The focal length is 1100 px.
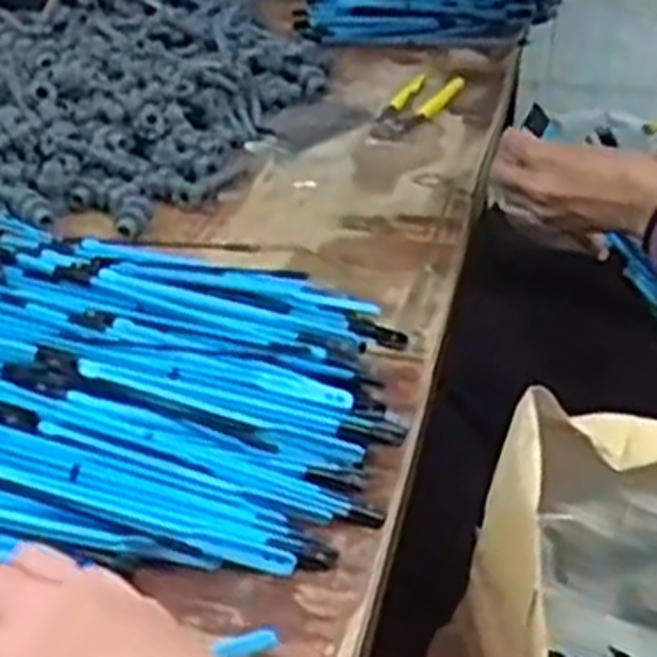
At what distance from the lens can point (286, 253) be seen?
78.3 centimetres

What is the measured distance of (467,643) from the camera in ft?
1.950

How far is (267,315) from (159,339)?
0.062m

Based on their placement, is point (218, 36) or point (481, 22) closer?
point (218, 36)

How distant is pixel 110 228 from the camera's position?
2.765ft

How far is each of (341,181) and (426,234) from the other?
0.432 feet

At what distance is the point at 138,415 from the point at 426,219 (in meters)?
0.389

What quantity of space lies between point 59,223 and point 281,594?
42.9cm

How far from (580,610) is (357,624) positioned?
0.364 m

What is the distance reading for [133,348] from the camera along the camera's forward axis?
0.569m

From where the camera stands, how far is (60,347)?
0.559 meters

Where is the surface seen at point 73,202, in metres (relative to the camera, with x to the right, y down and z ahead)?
(-0.199, -0.099, 0.862)

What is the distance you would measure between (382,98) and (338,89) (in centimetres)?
4.9

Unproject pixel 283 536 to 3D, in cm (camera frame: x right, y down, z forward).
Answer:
(-2.1, 9.6, 51.8)

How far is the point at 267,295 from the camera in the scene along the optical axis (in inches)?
24.24

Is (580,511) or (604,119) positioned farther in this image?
(604,119)

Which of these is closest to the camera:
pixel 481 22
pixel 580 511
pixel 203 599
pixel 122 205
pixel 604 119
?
pixel 203 599

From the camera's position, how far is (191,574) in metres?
0.506

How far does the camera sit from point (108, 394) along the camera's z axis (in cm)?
54.8

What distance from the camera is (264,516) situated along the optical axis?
0.525 metres

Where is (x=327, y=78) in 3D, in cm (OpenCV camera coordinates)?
(-0.1, -27.0, 117.5)

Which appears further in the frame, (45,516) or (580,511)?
(580,511)

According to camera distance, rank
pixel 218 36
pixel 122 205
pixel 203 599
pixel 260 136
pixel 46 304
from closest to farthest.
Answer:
1. pixel 203 599
2. pixel 46 304
3. pixel 122 205
4. pixel 260 136
5. pixel 218 36
